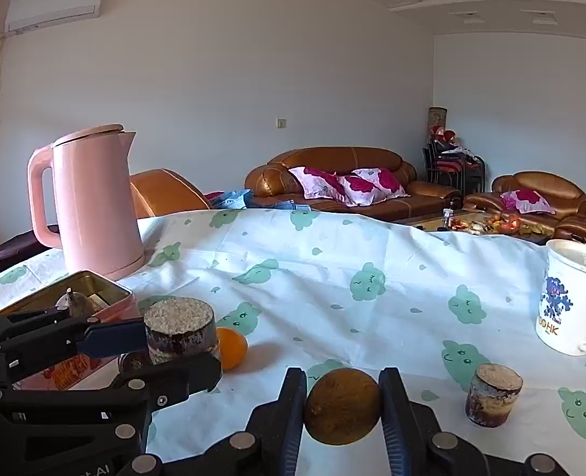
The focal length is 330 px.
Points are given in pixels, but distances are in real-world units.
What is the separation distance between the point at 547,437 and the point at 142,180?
1648 millimetres

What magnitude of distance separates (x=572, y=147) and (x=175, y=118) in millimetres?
4159

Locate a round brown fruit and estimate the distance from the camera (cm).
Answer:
(342, 406), 9.5 cm

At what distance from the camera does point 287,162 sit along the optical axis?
2.853 metres

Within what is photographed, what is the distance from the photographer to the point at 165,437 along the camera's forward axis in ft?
0.580

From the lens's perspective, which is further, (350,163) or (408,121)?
(408,121)

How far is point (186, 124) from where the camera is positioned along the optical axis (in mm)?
2506

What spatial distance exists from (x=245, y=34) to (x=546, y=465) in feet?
10.554

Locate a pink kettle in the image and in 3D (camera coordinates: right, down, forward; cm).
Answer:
[87, 202], at (-29.8, -6.2, 40.9)

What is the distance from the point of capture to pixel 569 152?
279.2cm

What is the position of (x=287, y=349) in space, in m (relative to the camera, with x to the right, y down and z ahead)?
(-0.006, 0.093, 0.266)

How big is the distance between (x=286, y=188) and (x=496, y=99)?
10.258 feet

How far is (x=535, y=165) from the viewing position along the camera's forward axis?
10.429 ft

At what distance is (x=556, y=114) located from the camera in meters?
2.822

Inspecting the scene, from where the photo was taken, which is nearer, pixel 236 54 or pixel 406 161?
pixel 236 54

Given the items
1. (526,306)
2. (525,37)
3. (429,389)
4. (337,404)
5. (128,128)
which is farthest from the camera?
(525,37)

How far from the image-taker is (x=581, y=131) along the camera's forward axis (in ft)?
8.554

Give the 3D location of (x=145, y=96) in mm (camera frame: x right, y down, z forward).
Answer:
(-1176, -1140, 2246)

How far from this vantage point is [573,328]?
214 millimetres
